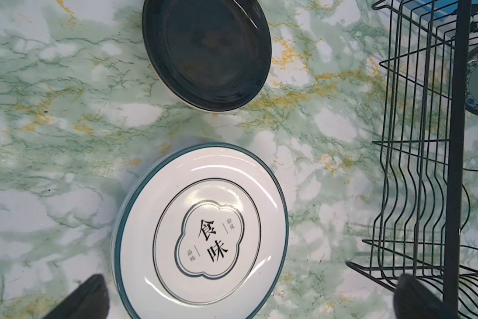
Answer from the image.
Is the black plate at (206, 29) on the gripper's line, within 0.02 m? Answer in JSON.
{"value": false}
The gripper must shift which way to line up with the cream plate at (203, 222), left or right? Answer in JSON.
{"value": "left"}
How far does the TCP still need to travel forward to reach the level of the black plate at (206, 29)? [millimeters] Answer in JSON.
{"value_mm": 274}
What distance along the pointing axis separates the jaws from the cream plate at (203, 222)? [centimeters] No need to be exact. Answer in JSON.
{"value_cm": 16}
